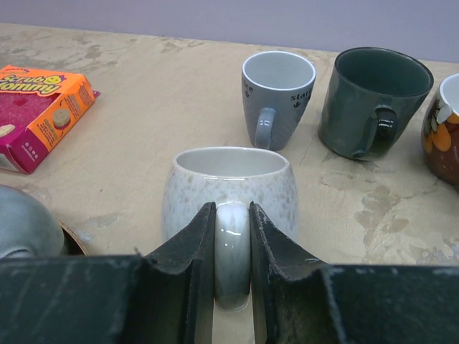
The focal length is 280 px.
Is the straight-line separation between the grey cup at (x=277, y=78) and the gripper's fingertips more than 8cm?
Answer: yes
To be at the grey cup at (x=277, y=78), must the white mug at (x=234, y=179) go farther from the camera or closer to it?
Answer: farther
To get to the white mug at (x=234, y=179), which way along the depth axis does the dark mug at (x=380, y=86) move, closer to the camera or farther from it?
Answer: closer
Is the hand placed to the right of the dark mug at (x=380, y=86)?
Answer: no
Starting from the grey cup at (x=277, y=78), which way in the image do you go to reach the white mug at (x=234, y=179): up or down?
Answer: down
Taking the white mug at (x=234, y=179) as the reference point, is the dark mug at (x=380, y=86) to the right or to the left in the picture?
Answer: right
